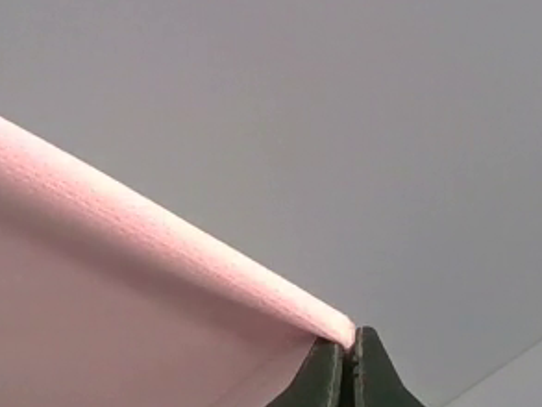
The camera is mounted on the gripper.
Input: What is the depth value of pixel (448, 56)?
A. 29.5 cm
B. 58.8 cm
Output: B. 58.8 cm
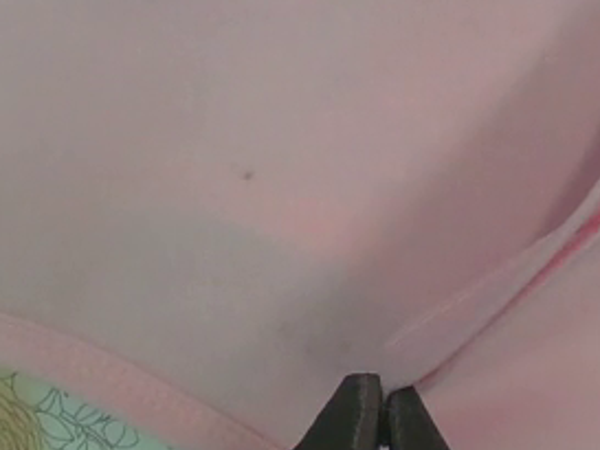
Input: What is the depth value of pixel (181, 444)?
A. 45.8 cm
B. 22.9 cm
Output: B. 22.9 cm
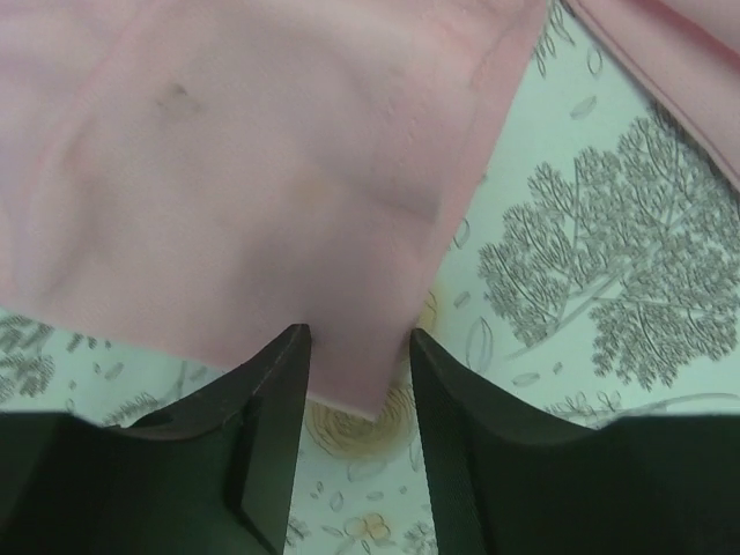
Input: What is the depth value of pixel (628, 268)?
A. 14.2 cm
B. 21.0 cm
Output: A. 14.2 cm
